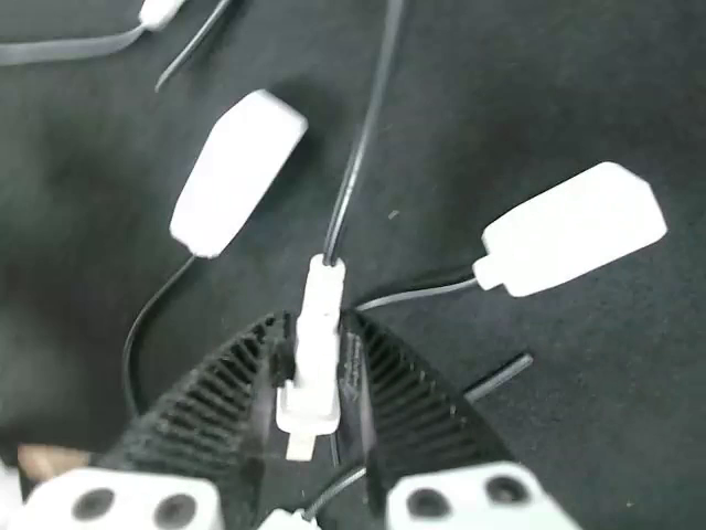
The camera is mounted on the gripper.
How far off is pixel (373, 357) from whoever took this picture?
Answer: 11 cm from the camera.
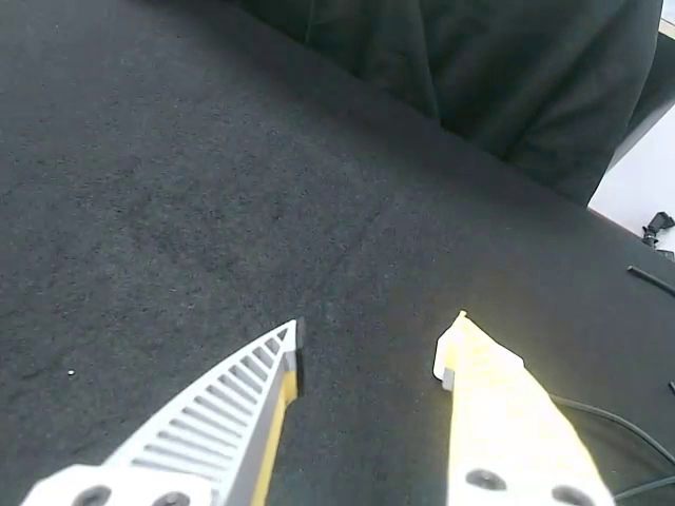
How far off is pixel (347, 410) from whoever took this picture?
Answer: 25 cm from the camera.
